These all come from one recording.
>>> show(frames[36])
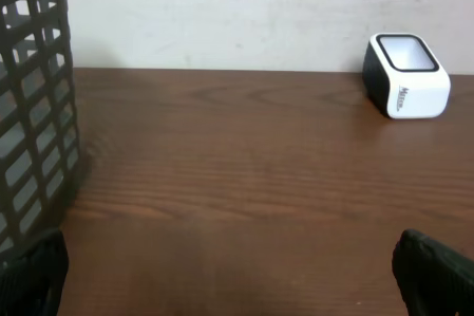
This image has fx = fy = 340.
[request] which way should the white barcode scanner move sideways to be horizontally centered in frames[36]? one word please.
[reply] Left.
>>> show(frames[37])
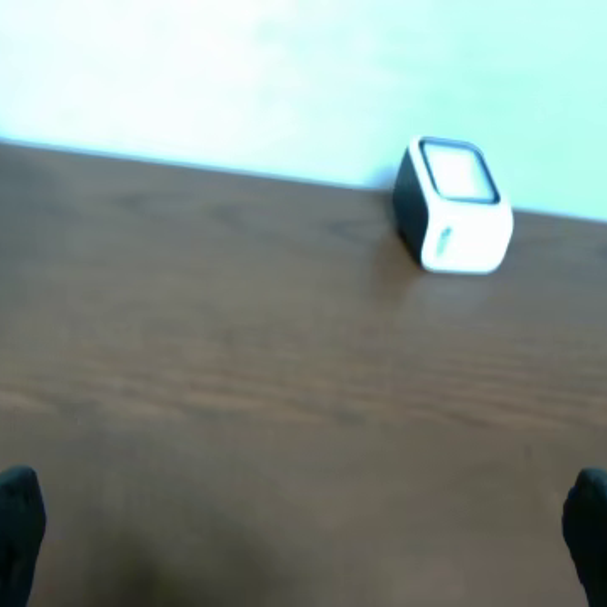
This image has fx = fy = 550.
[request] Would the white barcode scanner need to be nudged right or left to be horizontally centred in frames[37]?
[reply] Left.
